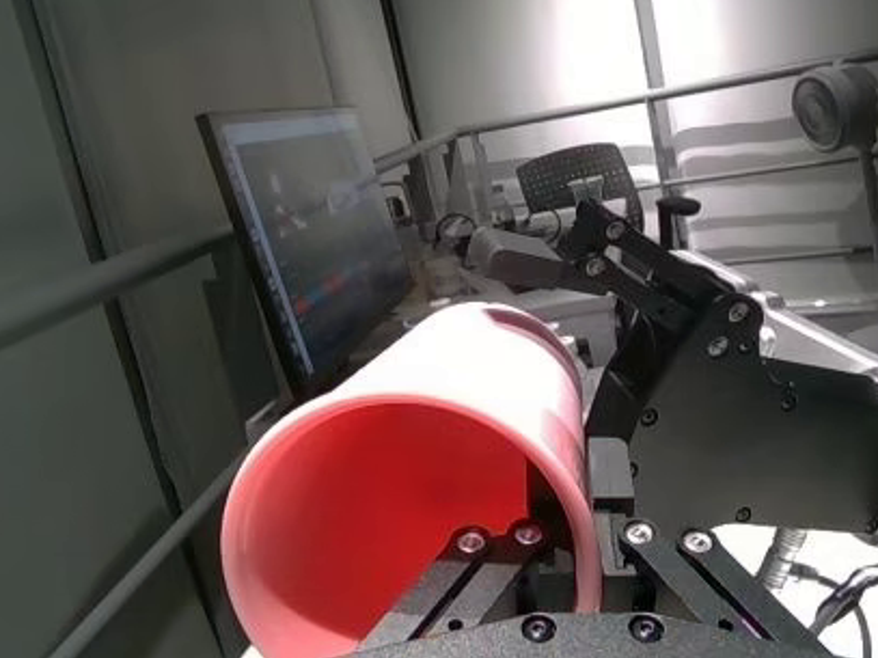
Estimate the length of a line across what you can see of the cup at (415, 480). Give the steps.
Physical size ≈ 7.0 cm
Edges: (223, 521), (582, 445)
Apparent size = √((582 − 223)² + (521 − 445)²) = 367 px
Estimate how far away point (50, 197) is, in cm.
122.8
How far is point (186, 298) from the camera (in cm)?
155.9
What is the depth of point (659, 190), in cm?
327.9
